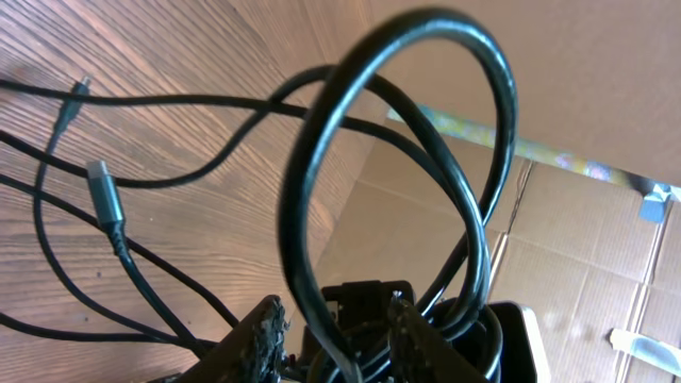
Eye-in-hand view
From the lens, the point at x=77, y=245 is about thirteen inches away.
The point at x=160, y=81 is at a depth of thirteen inches.
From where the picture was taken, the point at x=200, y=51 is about fourteen inches away.
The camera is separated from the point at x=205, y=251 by twenty inches.
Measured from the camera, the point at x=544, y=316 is thirty-one inches away.
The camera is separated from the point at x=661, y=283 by thirty inches.
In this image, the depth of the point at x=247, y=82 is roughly eighteen inches.
